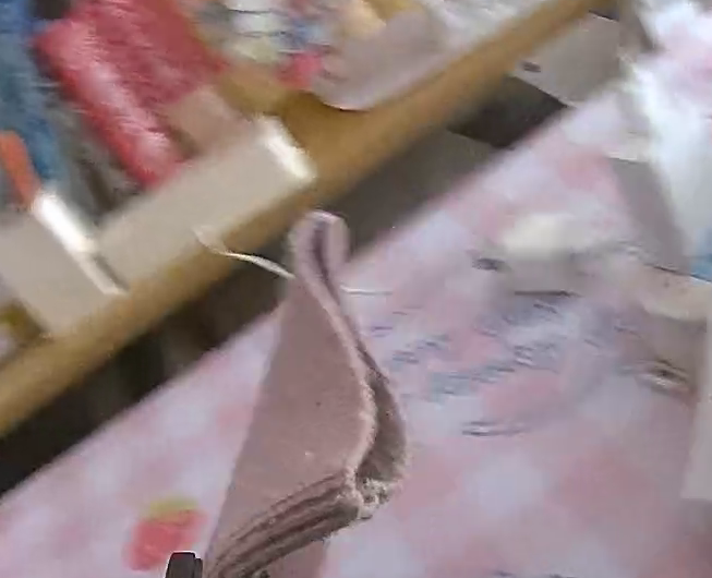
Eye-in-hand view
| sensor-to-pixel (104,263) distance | 43.9cm |
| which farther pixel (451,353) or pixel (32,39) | Pixel (32,39) |
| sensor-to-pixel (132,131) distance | 44.8cm |
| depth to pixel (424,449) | 30.1cm |
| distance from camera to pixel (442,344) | 34.1cm |
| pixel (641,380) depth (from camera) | 27.2cm |
